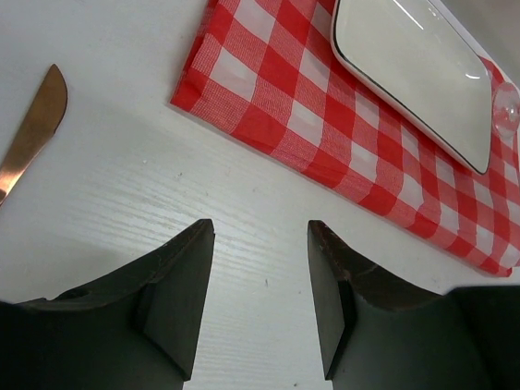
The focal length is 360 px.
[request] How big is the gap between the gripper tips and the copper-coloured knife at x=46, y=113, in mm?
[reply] about 133 mm
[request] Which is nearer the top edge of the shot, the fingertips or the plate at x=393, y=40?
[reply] the plate at x=393, y=40
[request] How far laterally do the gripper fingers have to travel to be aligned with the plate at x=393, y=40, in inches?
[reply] right: 5.0 in
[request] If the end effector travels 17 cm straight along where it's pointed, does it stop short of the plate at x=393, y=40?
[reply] yep
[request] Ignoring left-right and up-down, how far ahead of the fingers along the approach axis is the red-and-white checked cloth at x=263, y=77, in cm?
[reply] about 13.9 cm
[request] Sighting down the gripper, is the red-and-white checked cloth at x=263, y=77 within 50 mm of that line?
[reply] yep
